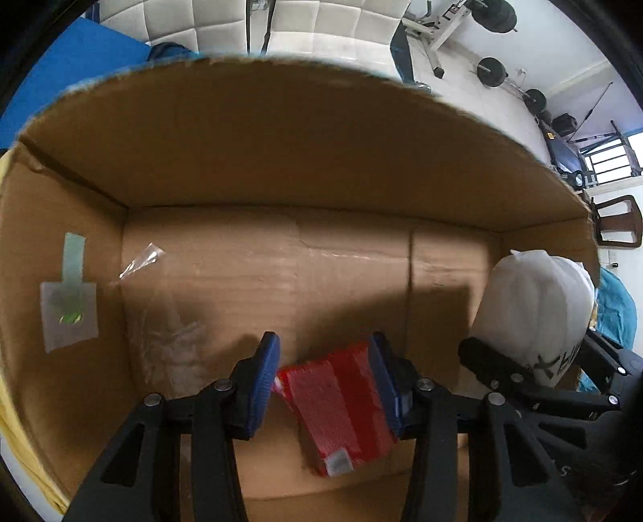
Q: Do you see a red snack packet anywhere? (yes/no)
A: Yes.
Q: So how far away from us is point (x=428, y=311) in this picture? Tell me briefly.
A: Close to 6.8 inches.
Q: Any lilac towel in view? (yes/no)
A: No.
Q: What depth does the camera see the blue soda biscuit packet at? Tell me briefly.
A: I can't spot any blue soda biscuit packet.
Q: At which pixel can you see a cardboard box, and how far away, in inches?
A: (x=281, y=161), 3.6 inches
